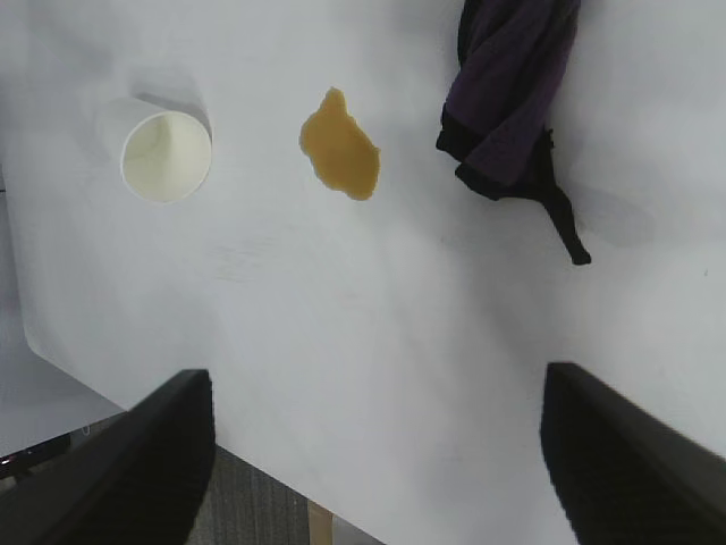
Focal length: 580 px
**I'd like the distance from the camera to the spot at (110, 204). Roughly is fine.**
Maybe 56 cm.

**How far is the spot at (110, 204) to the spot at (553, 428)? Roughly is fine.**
Around 53 cm.

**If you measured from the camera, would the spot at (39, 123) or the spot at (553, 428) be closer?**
The spot at (553, 428) is nearer the lens.

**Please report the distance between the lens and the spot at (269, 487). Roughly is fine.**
The spot at (269, 487) sits about 180 cm away.

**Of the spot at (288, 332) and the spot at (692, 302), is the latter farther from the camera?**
no

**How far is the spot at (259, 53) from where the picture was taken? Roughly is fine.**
Maybe 40 cm.

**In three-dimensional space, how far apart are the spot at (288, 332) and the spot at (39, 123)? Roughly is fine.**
Just about 42 cm.

